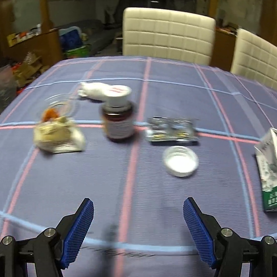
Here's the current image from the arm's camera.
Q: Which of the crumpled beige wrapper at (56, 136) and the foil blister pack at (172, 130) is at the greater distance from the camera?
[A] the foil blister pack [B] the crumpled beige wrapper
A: A
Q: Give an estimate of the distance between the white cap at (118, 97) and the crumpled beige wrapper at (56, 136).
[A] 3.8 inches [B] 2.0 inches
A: A
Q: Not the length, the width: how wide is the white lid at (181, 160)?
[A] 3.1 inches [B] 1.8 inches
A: B
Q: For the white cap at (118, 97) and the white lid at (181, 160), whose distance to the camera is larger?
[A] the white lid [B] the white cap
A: A
